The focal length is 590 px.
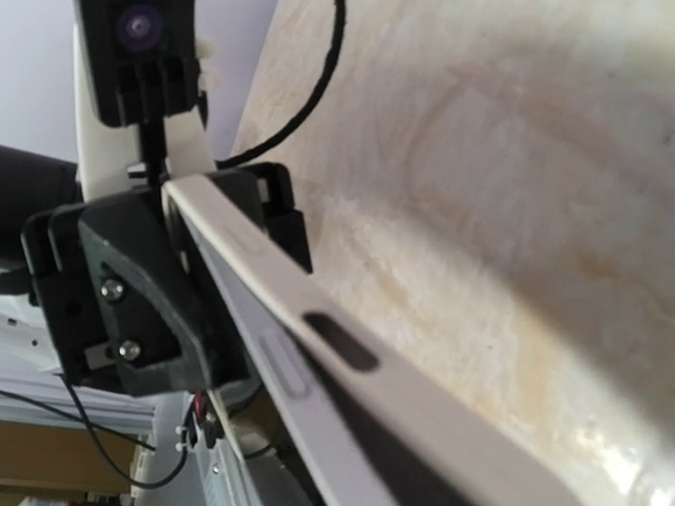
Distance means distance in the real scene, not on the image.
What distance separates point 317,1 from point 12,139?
399 millimetres

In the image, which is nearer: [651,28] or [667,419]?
[667,419]

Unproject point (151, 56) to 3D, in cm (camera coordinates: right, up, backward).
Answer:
(-5.8, 6.2, -17.7)

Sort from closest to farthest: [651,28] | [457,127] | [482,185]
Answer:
[651,28] → [482,185] → [457,127]

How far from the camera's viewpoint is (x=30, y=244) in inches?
7.52

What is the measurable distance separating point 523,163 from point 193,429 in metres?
0.513

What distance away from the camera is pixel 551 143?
21.4 cm

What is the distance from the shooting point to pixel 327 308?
4.08 inches

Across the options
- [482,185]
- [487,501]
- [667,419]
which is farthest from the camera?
[482,185]

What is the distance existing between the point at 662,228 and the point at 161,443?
74.9cm

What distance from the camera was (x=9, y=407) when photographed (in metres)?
0.762

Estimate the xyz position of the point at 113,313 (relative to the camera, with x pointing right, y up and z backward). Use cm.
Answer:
(-7.1, -1.9, -18.0)

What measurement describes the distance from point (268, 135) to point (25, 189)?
1.102 ft

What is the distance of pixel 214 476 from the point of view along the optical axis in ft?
1.693

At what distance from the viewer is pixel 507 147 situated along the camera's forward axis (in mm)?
237

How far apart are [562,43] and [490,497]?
197 mm

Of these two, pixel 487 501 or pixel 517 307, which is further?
pixel 517 307

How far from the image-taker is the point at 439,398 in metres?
0.083

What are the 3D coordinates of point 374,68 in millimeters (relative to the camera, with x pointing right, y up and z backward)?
(23, 118, -370)

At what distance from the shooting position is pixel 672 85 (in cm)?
16.7

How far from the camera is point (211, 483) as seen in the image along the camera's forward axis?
52.5 cm
